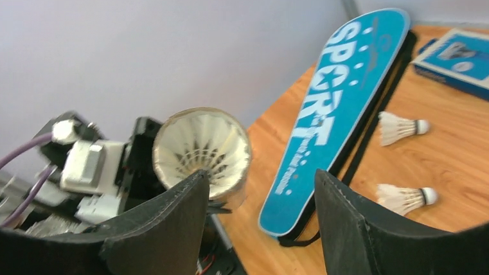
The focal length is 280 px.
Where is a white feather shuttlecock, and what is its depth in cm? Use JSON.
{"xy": [201, 139], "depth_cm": 19.6}
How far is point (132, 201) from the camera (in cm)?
30.7
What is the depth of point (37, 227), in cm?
53.8
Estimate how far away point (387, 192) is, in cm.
42.0
